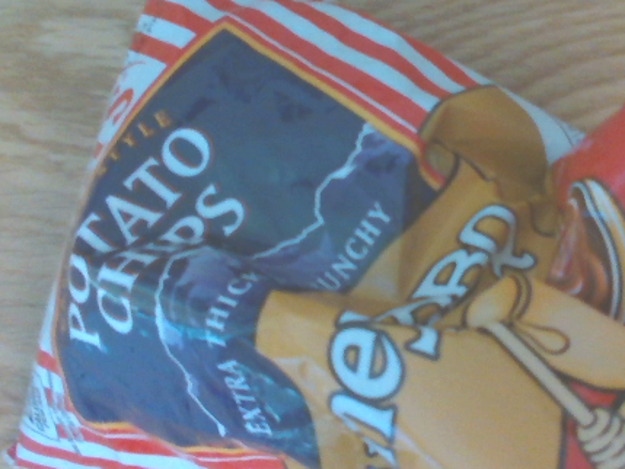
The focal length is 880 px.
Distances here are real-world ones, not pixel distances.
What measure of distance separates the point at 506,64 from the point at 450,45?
0.01 metres

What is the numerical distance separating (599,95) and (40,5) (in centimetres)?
13.7

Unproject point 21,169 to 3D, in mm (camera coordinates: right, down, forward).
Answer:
(-72, -16, 225)

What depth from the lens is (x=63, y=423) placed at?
0.20m

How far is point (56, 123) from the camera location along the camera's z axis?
0.730 ft

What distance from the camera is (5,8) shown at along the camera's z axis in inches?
8.89

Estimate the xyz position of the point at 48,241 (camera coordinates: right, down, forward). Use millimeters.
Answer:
(-65, 1, 223)

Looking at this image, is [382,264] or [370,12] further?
[370,12]

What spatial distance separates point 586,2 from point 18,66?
138 mm

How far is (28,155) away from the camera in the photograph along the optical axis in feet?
0.74

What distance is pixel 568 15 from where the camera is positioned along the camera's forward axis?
0.19 m

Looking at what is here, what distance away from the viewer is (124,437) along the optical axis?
0.19 meters

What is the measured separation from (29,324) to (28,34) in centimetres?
7.2

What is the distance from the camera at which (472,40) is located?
0.20 metres

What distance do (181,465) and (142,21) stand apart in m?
0.10

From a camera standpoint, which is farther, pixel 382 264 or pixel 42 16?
pixel 42 16

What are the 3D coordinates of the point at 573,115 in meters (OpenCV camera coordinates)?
(0.057, -0.026, 0.190)

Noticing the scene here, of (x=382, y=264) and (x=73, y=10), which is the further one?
(x=73, y=10)

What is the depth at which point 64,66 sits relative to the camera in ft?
0.73

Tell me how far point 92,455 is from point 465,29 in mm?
125

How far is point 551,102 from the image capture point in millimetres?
192
